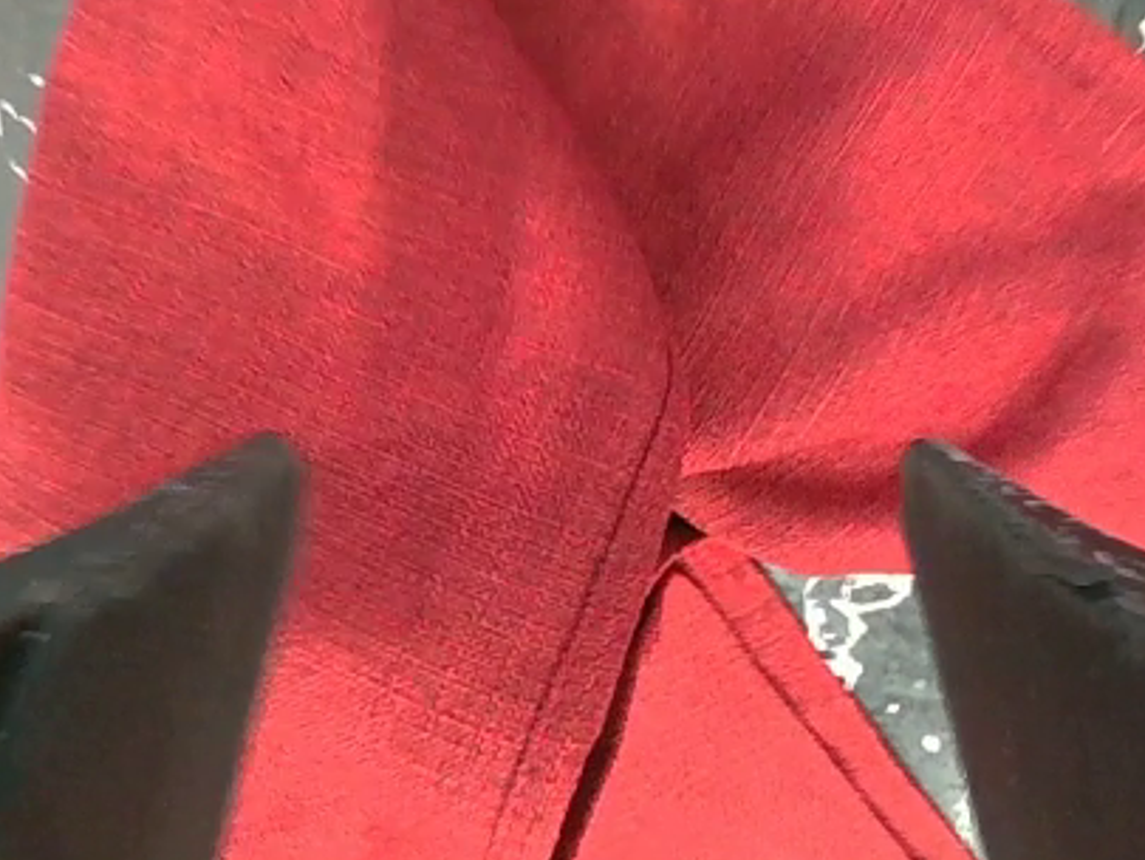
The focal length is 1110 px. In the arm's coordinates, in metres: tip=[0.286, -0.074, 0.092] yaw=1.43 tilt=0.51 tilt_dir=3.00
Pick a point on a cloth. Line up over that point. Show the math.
Cloth: at (538, 137)
Where the gripper would land: (608, 380)
Offset right in the picture ~ -0.011 m
Offset up in the picture ~ 0.037 m
Picture right, in the arm's axes = (cos(yaw), sin(yaw)) = (cos(1.43), sin(1.43)) = (0.140, 0.990)
Picture up, in the arm's axes = (-sin(yaw), cos(yaw)) = (-0.990, 0.140)
Move = offset right * picture right + offset up * picture up = -0.011 * (0.140, 0.990) + 0.037 * (-0.990, 0.140) = (-0.038, -0.006) m
Target = tip + move = (0.286, -0.074) + (-0.038, -0.006) = (0.248, -0.080) m
Length of the move = sqrt((-0.038)**2 + (-0.006)**2) = 0.038 m
Lined up before the move (within 0.02 m)? 0.038 >= 0.02, so no
